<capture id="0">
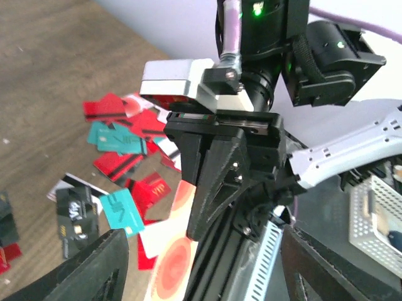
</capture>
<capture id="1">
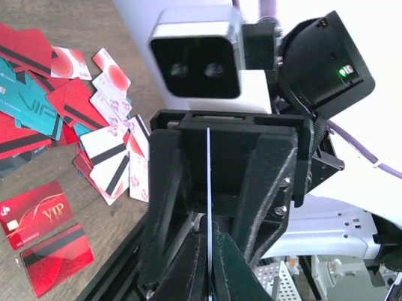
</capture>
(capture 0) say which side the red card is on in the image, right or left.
left
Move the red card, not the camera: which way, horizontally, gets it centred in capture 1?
right
